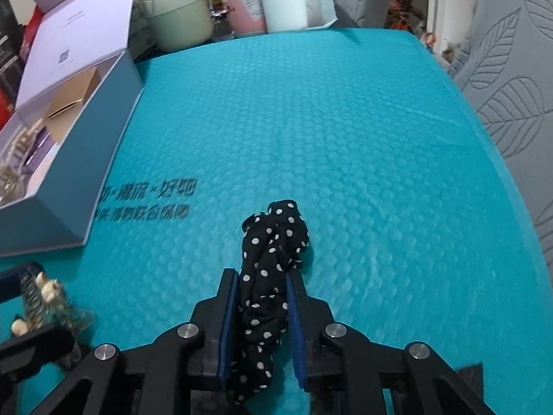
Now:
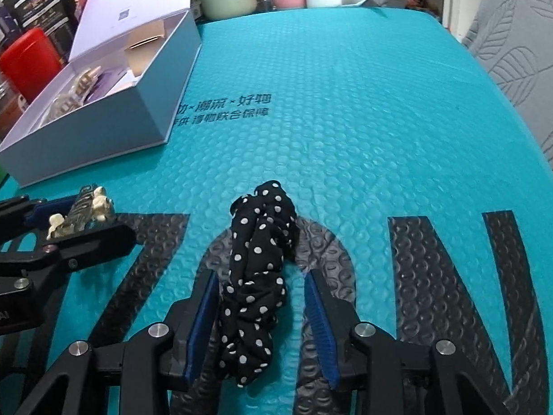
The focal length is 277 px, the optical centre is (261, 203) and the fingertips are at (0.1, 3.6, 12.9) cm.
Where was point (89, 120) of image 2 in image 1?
[8, 219]
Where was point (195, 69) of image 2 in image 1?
[128, 129]
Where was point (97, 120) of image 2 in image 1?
[14, 221]
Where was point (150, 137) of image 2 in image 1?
[69, 239]
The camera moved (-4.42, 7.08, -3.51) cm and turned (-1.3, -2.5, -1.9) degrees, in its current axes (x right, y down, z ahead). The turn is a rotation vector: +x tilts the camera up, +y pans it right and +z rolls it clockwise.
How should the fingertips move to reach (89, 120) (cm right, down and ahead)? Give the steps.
In image 1: (8, 219)
Lens distortion: too large to triangulate
Depth by eye ~ 18.8 cm
Right of the camera ~ -14.1 cm
Down from the camera ~ -6.8 cm
From the fingertips = (right, down, depth) - fingertips = (-14.1, -6.8, 18.8) - (0.1, 3.6, 12.9) = (-14.2, -10.4, 5.9) cm
If I closed now, would that point be between the fingertips? no
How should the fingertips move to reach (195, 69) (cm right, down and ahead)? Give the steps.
In image 1: (128, 129)
Lens distortion: too large to triangulate
Depth by eye ~ 29.0 cm
Right of the camera ~ -7.8 cm
Down from the camera ~ -15.7 cm
From the fingertips = (right, down, depth) - fingertips = (-7.8, -15.7, 29.0) - (0.1, 3.6, 12.9) = (-7.9, -19.3, 16.1) cm
If I closed now, would that point be between the fingertips? no
